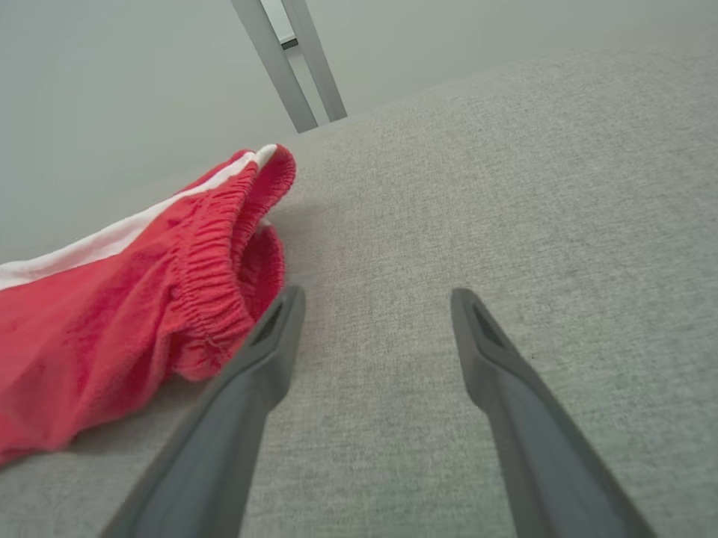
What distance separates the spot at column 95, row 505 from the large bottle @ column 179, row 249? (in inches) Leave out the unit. Not in frame.
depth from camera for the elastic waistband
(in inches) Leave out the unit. 5.3
